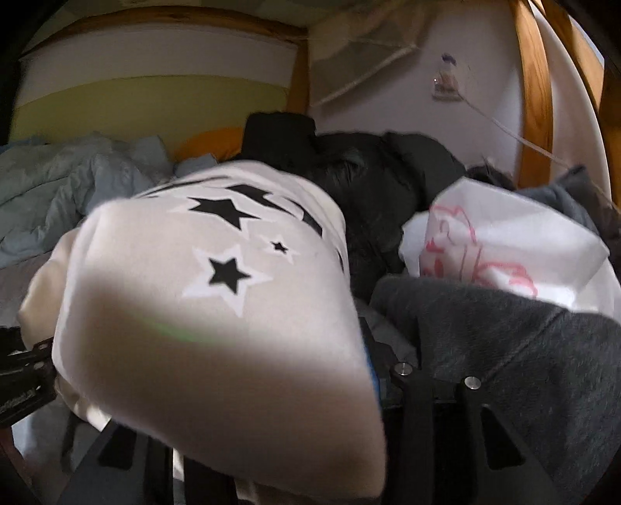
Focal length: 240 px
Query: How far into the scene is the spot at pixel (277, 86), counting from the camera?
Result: around 93.6 cm
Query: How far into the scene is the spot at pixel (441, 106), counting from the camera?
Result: around 61.0 cm
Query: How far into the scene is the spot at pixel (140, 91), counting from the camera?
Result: around 60.8 cm
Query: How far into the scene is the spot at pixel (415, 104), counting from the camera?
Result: around 68.1 cm
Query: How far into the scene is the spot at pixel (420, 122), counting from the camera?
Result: around 69.8 cm
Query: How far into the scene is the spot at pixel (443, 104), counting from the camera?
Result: around 60.3 cm
